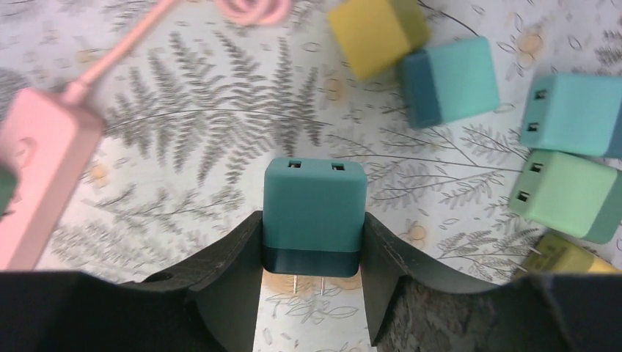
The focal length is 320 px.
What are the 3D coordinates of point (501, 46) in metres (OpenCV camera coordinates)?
(0.110, -0.078, 0.185)

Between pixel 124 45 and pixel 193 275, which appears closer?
pixel 193 275

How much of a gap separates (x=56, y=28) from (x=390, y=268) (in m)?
0.27

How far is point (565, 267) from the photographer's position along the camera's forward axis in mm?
173

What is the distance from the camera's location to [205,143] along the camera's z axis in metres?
0.21

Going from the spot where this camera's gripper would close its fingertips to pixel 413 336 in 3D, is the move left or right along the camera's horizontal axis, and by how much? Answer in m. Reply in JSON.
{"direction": "right", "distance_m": 0.021}

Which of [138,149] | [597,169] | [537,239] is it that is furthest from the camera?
[138,149]

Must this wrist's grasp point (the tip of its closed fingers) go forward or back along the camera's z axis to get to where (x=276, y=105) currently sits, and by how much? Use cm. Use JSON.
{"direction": "forward", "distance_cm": 5.6}

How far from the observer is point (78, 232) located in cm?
23.5

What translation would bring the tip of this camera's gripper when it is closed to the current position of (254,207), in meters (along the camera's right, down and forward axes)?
(-0.040, 0.000, 0.067)

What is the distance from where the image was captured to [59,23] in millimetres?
214

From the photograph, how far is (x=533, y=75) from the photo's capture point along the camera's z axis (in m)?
0.18

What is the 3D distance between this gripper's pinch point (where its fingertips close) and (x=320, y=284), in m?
0.09

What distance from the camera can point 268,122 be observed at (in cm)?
20.7

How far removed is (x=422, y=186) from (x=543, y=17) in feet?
0.39

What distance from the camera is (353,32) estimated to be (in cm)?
16.9

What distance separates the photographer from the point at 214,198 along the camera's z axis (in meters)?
0.22

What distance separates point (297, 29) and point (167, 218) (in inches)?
6.13

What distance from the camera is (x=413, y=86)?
0.17 m

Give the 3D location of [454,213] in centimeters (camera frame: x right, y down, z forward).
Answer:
(8.9, 2.1, 20.2)

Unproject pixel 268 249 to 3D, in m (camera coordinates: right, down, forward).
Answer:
(-0.018, 0.028, 0.126)

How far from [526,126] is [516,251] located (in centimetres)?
7.9

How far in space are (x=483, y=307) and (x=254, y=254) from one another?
83 mm

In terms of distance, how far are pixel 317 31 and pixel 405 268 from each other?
0.16 metres

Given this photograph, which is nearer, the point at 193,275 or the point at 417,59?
the point at 193,275

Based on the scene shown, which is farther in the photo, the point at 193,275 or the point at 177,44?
the point at 177,44

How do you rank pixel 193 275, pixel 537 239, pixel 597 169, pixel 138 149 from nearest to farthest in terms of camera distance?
pixel 193 275
pixel 597 169
pixel 537 239
pixel 138 149
